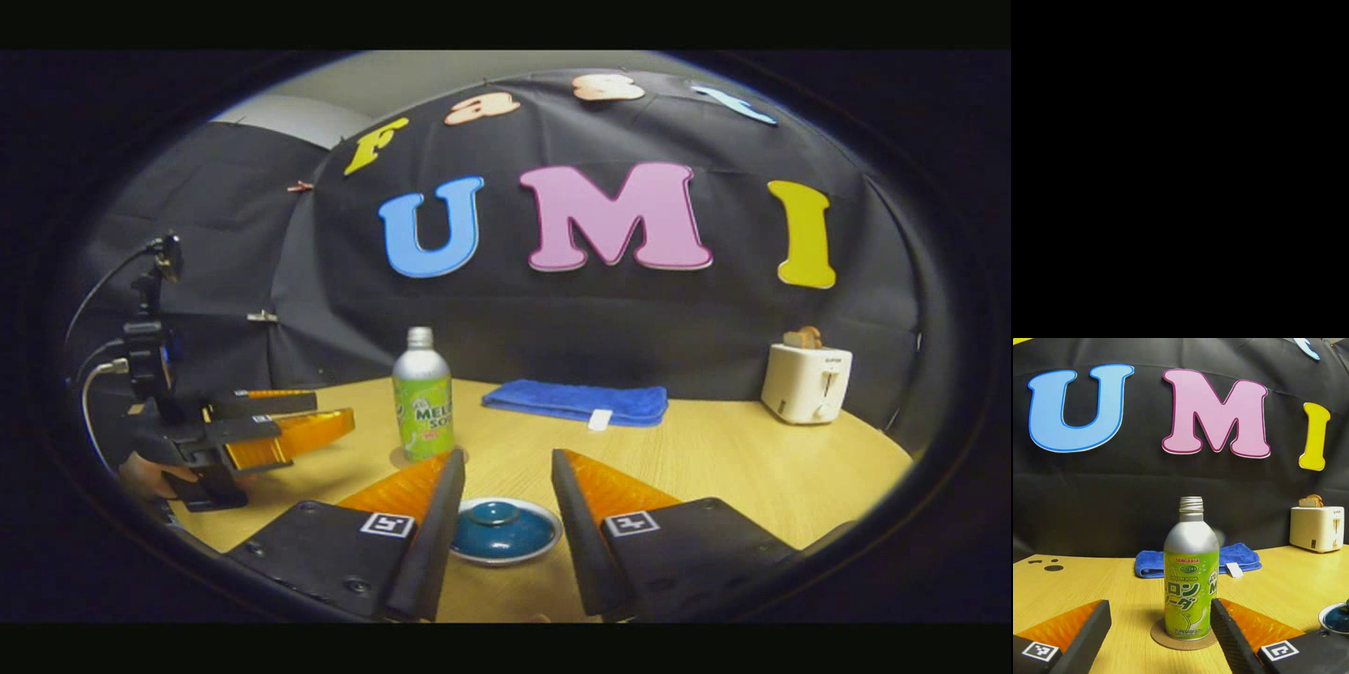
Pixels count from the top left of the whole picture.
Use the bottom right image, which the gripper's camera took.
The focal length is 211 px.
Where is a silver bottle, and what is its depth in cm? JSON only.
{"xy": [1191, 575], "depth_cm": 19.8}
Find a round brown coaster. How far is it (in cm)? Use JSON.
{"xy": [1183, 641], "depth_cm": 19.8}
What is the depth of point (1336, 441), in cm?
64.8
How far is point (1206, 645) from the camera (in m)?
0.187
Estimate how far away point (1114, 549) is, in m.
0.582
